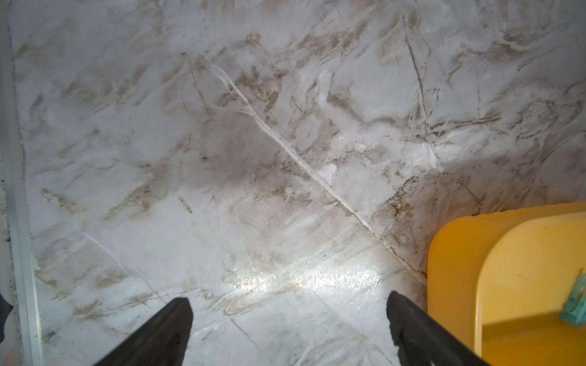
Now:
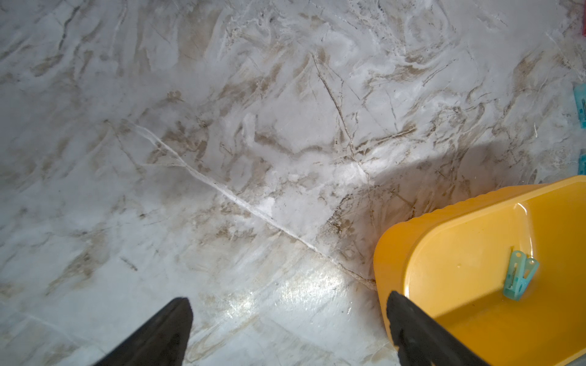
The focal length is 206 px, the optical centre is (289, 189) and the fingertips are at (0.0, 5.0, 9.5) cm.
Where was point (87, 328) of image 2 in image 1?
[137, 260]
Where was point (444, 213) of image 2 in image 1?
[520, 214]
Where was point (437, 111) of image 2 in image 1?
[527, 102]
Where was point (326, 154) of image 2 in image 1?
[398, 129]
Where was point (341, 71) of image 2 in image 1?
[431, 39]
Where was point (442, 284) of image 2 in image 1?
[496, 292]
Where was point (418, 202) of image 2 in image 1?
[486, 199]
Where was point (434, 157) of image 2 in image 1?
[514, 153]
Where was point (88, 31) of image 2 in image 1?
out of view
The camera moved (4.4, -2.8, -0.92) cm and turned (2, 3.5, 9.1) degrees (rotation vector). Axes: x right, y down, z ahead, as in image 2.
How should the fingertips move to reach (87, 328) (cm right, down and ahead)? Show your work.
Match in image 1: (137, 260)
Lens distortion: small
Without the rotation = (137, 260) rotated by (-2, -3.5, -9.1) degrees = (129, 298)
Parallax in x = 129 − 87 = 42 px
Pixels from centre = 129 − 289 = -160 px
Depth = (focal length × move right − pixels from centre × move ahead) / parallax = (206 × 4.4 − (-160) × (-0.92)) / 42 = (906.4 − 147.2) / 42 = 759.2 / 42 = 18.1 cm
Right of the camera ≈ -17.9 cm
Down from the camera ≈ 11.5 cm
From the fingertips = (right, down, depth) − fingertips = (-17.9, 11.5, 18.1) − (0.0, 5.0, 9.5) = (-17.9, 6.5, 8.6) cm
Between the fingers? no
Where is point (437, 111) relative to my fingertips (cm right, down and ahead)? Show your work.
Match in image 1: (527, 102)
Lens distortion: small
Without the rotation = (527, 102) rotated by (-2, -3.5, -9.1) degrees = (482, 83)
Parallax in x = 482 − 437 = 45 px
Pixels from centre = 482 − 289 = 193 px
Depth = (focal length × move right − pixels from centre × move ahead) / parallax = (206 × 4.4 − 193 × (-0.92)) / 45 = (906.4 − (-177.56)) / 45 = 1083.96 / 45 = 24.1 cm
Right of the camera ≈ 17.3 cm
Down from the camera ≈ -8.7 cm
From the fingertips = (right, down, depth) − fingertips = (17.3, -8.7, 24.1) − (0.0, 5.0, 9.5) = (17.3, -13.7, 14.6) cm
Between the fingers? no
